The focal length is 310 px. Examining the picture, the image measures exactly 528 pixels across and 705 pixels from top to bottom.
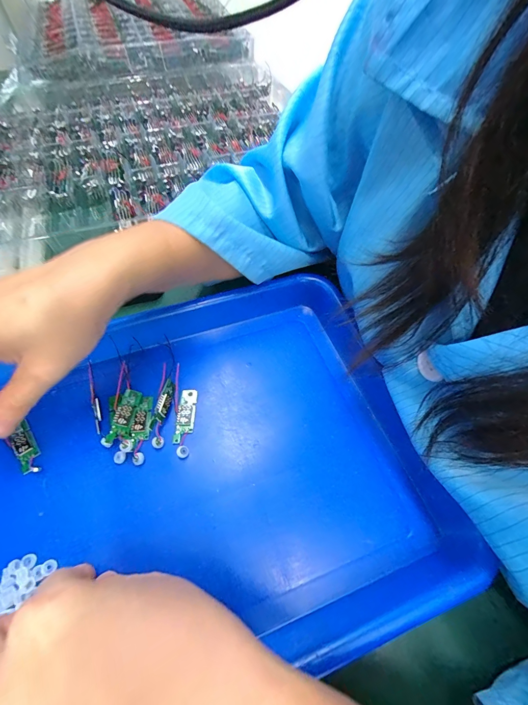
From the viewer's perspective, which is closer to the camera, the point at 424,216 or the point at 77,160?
the point at 424,216

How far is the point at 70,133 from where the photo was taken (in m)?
0.46

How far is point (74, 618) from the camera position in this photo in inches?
4.26

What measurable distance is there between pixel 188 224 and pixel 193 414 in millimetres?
139

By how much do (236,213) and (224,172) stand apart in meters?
0.06

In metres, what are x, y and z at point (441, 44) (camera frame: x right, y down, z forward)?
(0.080, -0.139, 0.140)

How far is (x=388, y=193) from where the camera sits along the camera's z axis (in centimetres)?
18.3

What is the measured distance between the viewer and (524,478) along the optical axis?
0.421 feet

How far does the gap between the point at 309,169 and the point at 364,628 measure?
27.7 centimetres

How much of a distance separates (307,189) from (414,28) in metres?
0.10

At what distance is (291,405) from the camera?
0.24 meters

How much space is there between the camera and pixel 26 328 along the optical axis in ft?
0.52

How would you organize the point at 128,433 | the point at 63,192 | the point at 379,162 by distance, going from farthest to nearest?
the point at 63,192 → the point at 128,433 → the point at 379,162

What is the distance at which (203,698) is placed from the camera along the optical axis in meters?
0.10

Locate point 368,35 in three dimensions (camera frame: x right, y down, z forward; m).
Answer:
(0.061, -0.184, 0.180)

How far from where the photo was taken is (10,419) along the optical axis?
0.606ft

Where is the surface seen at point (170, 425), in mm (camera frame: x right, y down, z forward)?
(-69, 53, 227)

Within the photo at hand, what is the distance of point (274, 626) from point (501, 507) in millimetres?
133

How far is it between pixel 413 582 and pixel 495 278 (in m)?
0.17

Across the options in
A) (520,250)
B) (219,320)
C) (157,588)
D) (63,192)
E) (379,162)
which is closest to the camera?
(157,588)

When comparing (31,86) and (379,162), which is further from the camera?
(31,86)

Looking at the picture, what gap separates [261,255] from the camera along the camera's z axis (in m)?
0.25

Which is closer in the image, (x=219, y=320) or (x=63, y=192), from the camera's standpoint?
(x=219, y=320)
